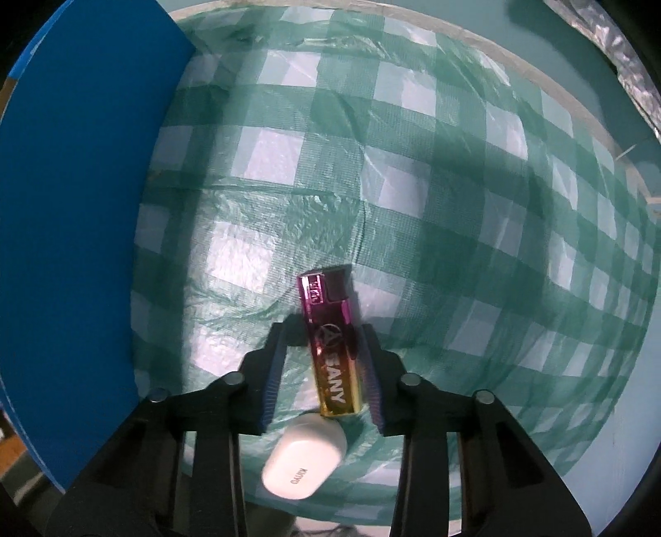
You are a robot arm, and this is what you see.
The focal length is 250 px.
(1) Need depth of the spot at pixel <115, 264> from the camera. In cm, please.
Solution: 11.8 centimetres.
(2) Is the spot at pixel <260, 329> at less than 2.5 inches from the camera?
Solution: Nope.
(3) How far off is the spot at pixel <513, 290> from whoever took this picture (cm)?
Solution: 11.6 centimetres.
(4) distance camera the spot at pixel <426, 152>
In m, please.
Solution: 0.114 metres.
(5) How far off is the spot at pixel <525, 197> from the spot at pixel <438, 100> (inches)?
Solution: 3.0 inches.
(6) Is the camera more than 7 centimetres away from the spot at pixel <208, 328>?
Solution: Yep.
